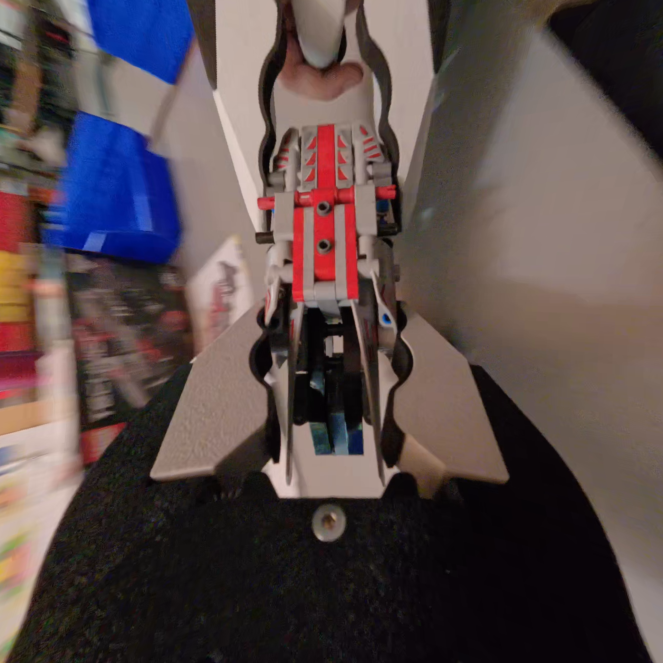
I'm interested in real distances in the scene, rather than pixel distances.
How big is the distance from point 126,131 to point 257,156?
19.03 inches

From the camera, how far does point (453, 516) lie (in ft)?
0.167

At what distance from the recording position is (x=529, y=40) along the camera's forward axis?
163 mm

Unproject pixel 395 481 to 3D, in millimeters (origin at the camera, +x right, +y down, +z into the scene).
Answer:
(14, 32, 60)

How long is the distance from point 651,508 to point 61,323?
0.482m

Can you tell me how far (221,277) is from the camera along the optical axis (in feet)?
1.202

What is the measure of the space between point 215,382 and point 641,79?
0.826ft

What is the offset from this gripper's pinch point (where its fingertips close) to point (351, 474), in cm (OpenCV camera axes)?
(1.7, 13.7, 8.7)

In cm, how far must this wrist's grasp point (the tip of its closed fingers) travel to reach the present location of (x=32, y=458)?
42.8

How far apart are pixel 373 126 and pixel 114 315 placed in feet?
1.148

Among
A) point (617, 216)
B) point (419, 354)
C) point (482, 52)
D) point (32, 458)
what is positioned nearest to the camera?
point (419, 354)

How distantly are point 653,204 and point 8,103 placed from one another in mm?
3664

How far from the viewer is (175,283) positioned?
42.2cm

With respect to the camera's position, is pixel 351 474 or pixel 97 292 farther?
pixel 97 292

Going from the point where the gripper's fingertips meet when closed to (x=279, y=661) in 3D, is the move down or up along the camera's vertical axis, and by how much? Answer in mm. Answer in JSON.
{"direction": "down", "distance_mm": 58}

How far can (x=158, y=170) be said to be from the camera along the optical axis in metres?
0.453

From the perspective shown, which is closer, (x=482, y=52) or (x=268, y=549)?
(x=268, y=549)

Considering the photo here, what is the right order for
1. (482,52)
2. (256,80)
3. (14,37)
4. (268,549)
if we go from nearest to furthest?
1. (268,549)
2. (256,80)
3. (482,52)
4. (14,37)

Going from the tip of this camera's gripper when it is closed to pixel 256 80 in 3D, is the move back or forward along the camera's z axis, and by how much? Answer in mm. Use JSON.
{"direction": "back", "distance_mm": 35}

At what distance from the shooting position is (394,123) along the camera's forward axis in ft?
0.406

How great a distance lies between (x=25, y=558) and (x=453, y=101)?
1.923 feet

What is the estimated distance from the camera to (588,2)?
0.516 ft

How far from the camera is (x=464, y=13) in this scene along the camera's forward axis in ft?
0.607

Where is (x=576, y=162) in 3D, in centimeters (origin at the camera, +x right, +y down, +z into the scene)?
(13.4, -9.2, 15.2)

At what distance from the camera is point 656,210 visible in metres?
0.134

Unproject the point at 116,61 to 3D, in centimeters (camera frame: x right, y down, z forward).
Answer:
(-49.6, -62.2, 64.1)
